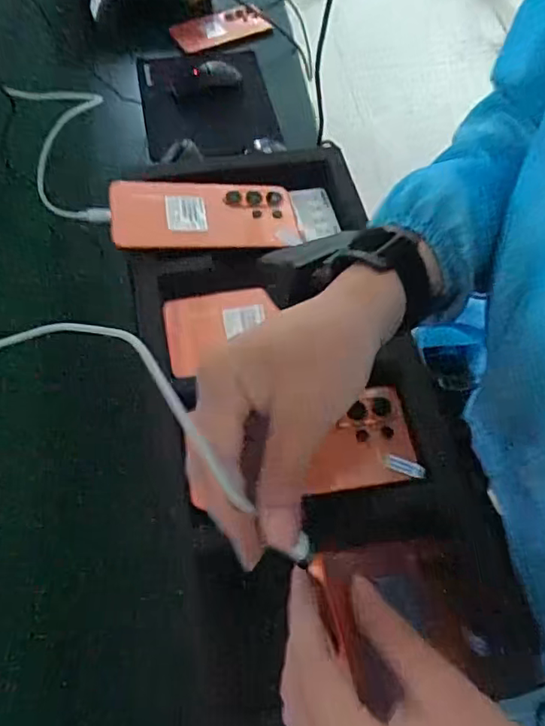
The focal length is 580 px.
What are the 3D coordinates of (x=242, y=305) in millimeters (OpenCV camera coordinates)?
(-26, -51, 500)

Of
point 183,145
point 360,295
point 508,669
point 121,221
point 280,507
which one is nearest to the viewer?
point 280,507

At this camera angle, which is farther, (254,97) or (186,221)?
(254,97)

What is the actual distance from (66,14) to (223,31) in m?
0.25

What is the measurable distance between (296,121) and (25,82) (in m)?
0.52

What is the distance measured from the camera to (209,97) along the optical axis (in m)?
0.86

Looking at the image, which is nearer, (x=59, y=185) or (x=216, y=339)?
(x=216, y=339)

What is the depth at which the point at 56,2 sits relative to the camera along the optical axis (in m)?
0.87

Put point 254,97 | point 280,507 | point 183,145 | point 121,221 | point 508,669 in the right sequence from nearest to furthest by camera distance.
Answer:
point 280,507 → point 508,669 → point 121,221 → point 183,145 → point 254,97

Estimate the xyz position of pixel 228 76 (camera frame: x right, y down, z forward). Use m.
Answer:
(-0.067, -0.433, 0.850)

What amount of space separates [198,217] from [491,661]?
0.41m

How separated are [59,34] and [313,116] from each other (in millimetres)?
481

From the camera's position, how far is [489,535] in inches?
16.05

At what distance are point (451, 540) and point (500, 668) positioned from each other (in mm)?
79

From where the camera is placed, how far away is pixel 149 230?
0.50 metres

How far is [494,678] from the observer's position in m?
0.37

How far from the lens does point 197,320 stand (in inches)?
19.50

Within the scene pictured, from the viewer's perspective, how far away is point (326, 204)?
572 millimetres

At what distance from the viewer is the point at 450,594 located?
15.53 inches

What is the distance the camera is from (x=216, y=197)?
1.763 feet

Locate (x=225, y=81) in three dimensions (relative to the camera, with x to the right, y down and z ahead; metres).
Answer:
(-0.071, -0.428, 0.853)

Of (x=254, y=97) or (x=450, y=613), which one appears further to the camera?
(x=254, y=97)
